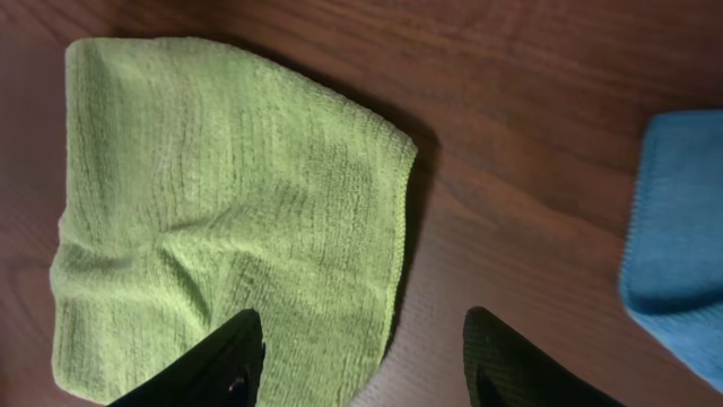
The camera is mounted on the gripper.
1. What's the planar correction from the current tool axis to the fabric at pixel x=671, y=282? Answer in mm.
134 mm right; 25 mm down.
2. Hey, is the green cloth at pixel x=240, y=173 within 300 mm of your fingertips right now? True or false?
True.
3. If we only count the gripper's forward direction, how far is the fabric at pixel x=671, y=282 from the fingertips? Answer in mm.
56 mm.
